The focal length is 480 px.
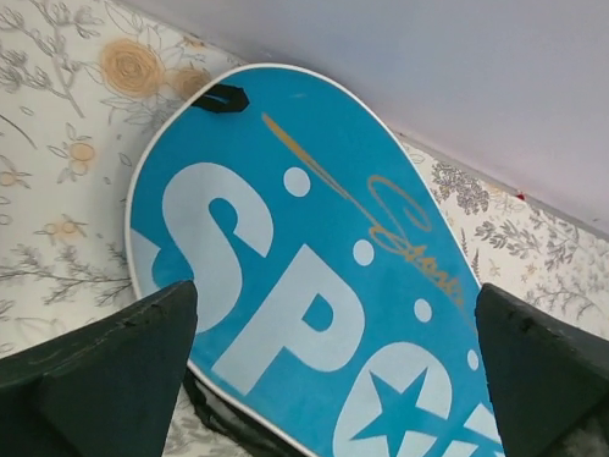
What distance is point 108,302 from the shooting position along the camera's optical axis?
29.0 centimetres

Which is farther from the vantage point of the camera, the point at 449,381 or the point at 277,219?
the point at 449,381

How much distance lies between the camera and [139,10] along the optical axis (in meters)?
0.332

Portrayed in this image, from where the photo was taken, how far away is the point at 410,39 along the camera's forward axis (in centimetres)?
31.3

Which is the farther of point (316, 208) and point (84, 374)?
point (316, 208)

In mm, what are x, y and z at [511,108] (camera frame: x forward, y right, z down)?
(367, 165, -96)

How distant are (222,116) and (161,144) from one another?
0.148ft

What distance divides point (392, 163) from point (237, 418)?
8.69 inches

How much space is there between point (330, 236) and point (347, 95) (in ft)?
0.376

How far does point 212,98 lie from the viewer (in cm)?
31.0

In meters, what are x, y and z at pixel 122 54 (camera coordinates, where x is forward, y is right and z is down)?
(0.317, -0.117, -0.113)

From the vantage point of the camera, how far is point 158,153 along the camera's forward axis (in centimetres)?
28.8

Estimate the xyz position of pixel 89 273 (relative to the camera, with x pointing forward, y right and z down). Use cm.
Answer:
(28.8, -12.6, 2.6)

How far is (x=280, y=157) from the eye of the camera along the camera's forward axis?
326 mm

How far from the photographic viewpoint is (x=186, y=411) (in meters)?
0.302

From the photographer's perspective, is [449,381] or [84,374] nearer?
[84,374]

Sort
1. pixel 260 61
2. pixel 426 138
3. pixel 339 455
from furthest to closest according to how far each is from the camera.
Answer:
pixel 426 138 > pixel 260 61 > pixel 339 455

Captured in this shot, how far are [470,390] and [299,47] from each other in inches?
11.45

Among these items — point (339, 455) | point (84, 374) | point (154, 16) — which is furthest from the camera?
point (154, 16)

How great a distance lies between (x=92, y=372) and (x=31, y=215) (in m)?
0.222

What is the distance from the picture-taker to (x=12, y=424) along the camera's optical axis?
0.069 metres

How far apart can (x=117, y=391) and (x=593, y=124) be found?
398 mm

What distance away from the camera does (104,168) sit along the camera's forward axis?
0.300m
